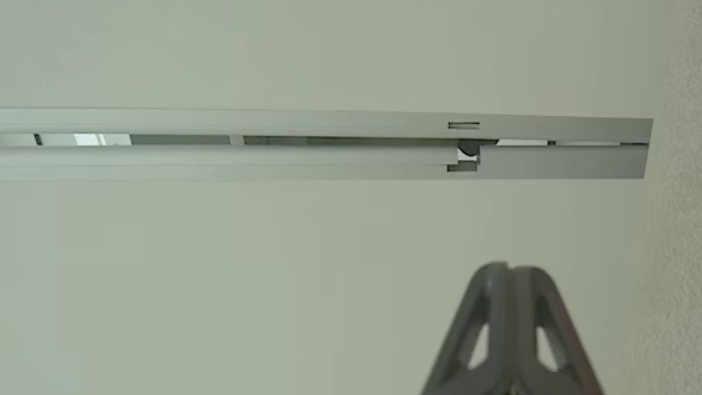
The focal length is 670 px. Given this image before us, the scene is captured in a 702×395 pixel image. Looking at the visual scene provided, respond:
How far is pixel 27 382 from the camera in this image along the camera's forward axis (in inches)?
29.11

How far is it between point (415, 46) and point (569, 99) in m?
0.14

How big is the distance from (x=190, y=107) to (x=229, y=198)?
8.5 cm

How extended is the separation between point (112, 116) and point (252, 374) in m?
0.28

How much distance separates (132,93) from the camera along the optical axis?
0.59 meters

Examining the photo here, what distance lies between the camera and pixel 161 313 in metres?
0.67

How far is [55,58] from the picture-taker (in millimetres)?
591

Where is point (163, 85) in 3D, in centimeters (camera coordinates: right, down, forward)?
(-14.7, -9.0, 58.6)

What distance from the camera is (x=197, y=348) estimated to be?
27.13 inches

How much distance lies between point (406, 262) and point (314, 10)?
0.24 metres

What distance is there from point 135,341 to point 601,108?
0.50 m

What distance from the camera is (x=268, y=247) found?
633 mm

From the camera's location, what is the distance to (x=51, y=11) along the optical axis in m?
0.58

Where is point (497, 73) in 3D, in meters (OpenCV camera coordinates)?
(0.125, -0.105, 0.554)

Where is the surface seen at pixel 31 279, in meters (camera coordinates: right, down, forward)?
(-0.288, 0.078, 0.679)

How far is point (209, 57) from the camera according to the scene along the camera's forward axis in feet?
1.87

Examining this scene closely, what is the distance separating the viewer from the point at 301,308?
65.8cm
